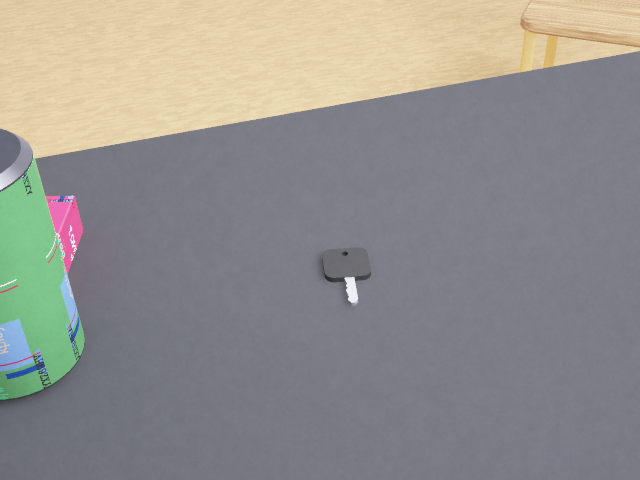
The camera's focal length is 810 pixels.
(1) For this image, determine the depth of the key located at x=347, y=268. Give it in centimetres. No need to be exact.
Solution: 47 cm, roughly.
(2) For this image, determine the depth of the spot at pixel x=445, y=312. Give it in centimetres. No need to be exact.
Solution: 44 cm, roughly.
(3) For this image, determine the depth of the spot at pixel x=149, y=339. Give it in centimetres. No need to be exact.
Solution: 43 cm, roughly.
